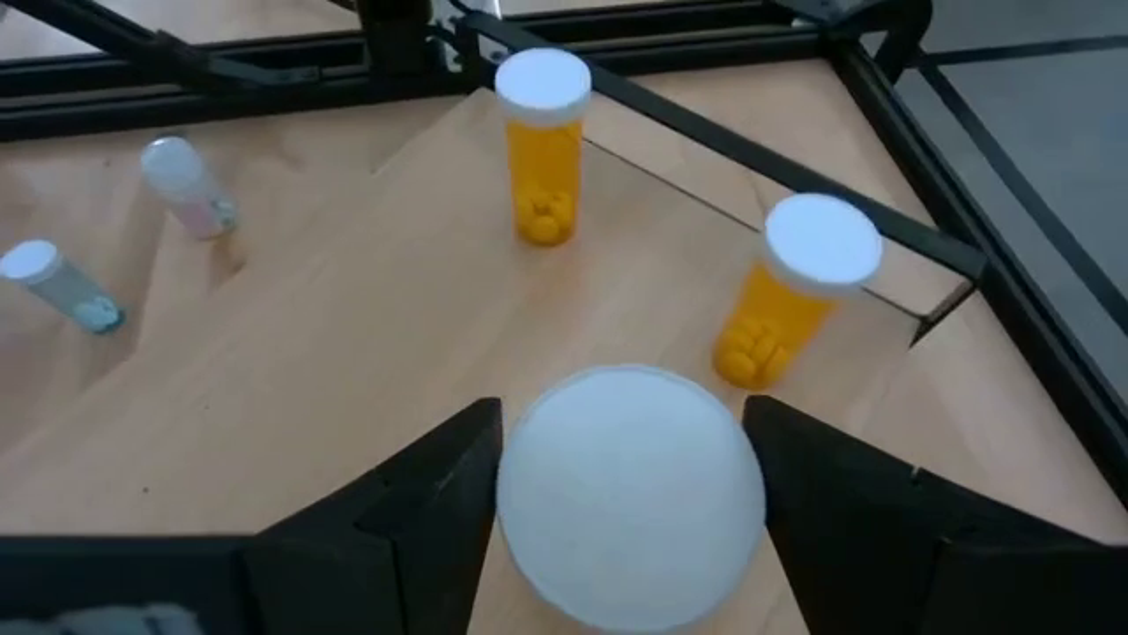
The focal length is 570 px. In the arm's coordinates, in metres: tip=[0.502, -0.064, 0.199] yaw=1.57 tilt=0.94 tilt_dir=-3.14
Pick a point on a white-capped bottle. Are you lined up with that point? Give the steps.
White-capped bottle: at (633, 466)
Where the gripper would land if lowered straight down: (620, 417)
Gap right in the image ≈ 0.001 m
Gap up in the image ≈ -0.014 m
Image right, in the arm's axes = (cos(yaw), sin(yaw)) = (cos(1.57), sin(1.57)) = (0.001, 1.000)
Image up, in the arm's axes = (-sin(yaw), cos(yaw)) = (-1.000, 0.001)
Move = gap right * image right + gap up * image up = 0.001 * (0.001, 1.000) + (-0.014) * (-1.000, 0.001) = (0.014, 0.001) m
Target = tip + move = (0.502, -0.064) + (0.014, 0.001) = (0.516, -0.063) m
Length of the move = sqrt(0.014^2 + 0.001^2) = 0.014 m
Lined up (within 0.02 m)? 0.014 < 0.02, so yes
